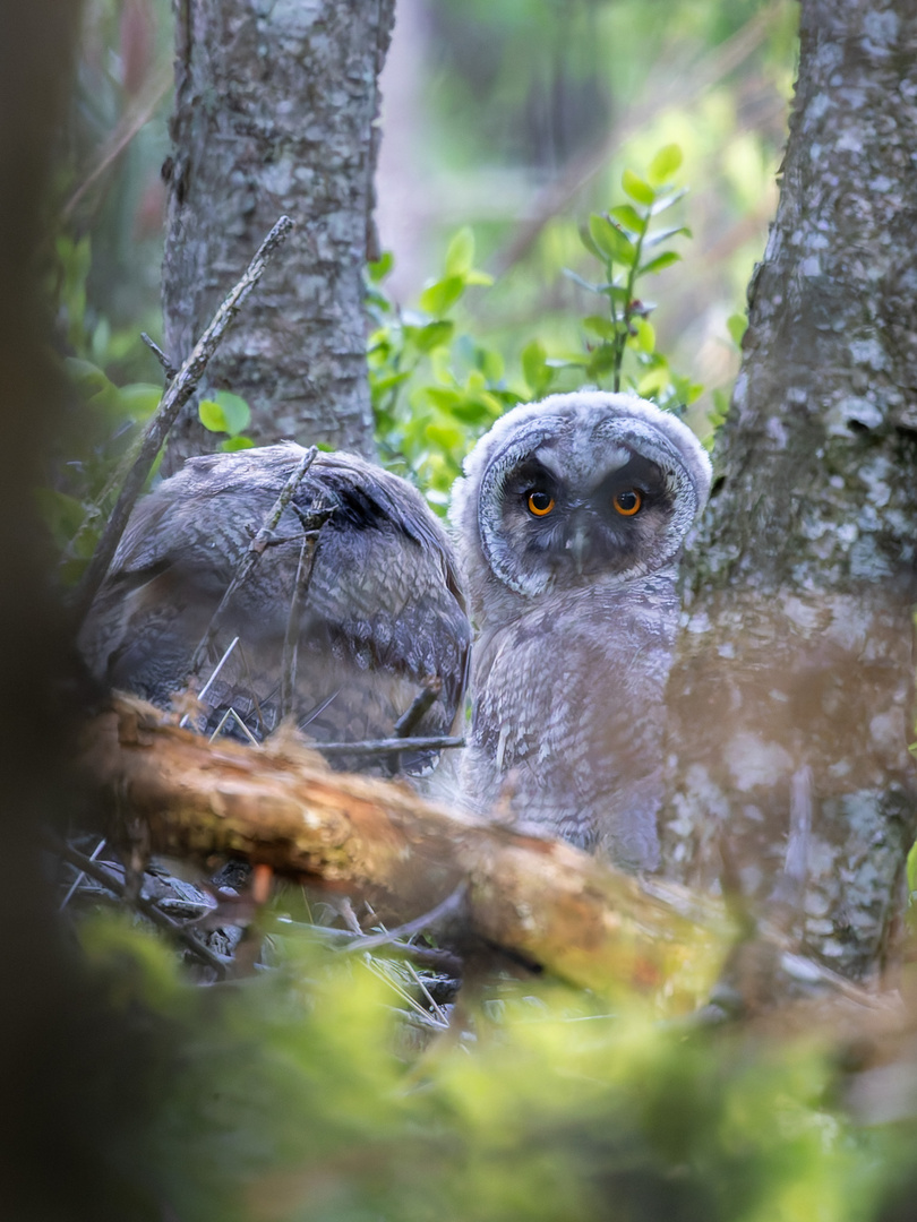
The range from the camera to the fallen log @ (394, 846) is 0.64 m.
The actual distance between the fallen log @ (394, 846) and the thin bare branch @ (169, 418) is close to 0.19 m.
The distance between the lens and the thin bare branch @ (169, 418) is 0.68 m.
